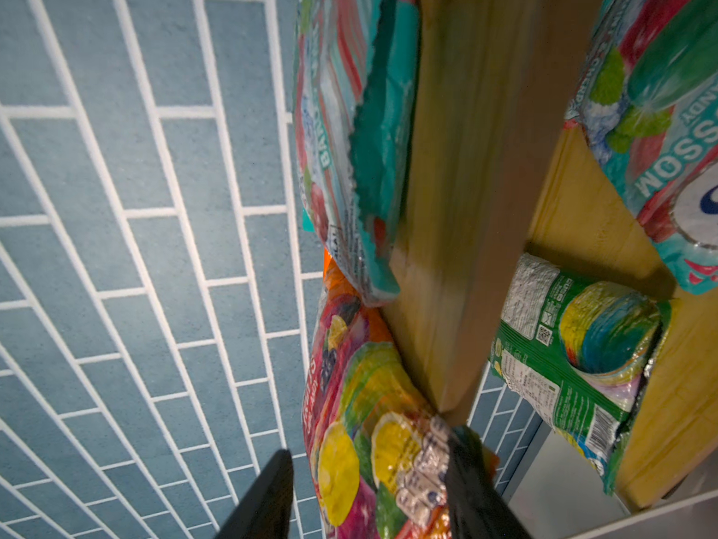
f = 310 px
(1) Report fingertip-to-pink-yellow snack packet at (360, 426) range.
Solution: approx. 2.5 cm
